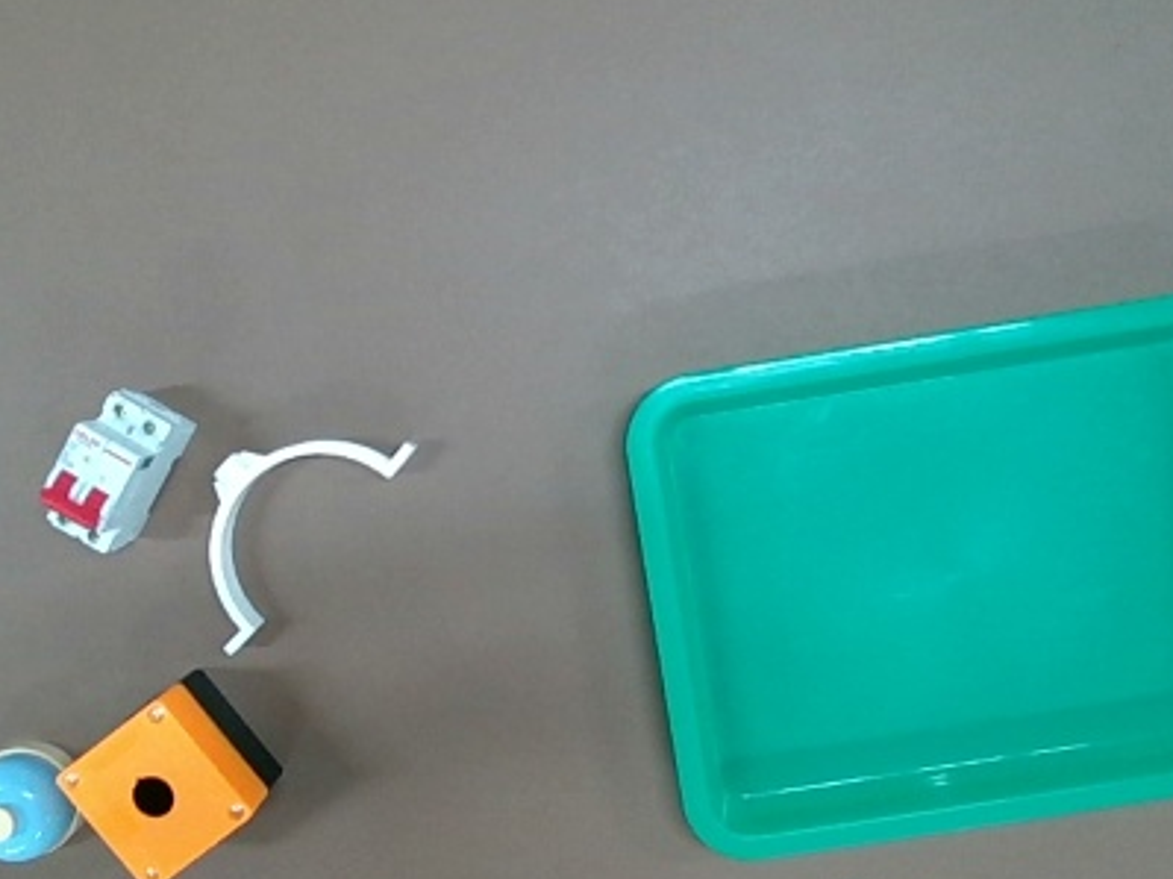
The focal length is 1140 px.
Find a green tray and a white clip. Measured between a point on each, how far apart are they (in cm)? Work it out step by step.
Green tray: at (974, 583), depth ~ 61.5 cm
White clip: at (242, 471), depth ~ 61.0 cm
Offset across the image ~ 39.9 cm
Depth offset = 61.5 - 61.0 = 0.5 cm
Distance = sqrt(offset across the image**2 + depth offset**2) = sqrt(39.9**2 + 0.5**2) = 39.9 cm
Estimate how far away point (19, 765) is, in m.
0.615
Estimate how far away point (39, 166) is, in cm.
60.5
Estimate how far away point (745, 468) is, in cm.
61.1
